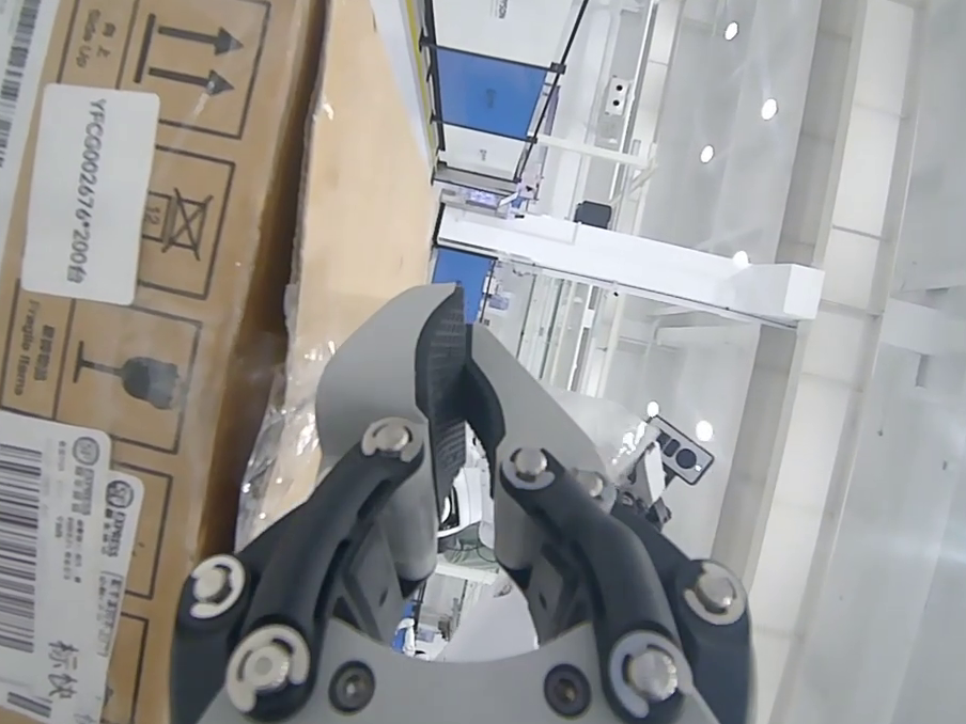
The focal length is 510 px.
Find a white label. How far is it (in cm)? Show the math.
Location: (94, 151)
Opposite edges: (75, 297), (102, 89)
Span in pixels = √((102 - 75)² + (297 - 89)²) = 210 px
Real span ≈ 4.8 cm
Distance = focal length · real span / span in pixels = 510 · 4.8 / 210 = 11.7 cm
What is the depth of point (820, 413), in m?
3.95
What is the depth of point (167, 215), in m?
0.11
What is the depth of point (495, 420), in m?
0.10
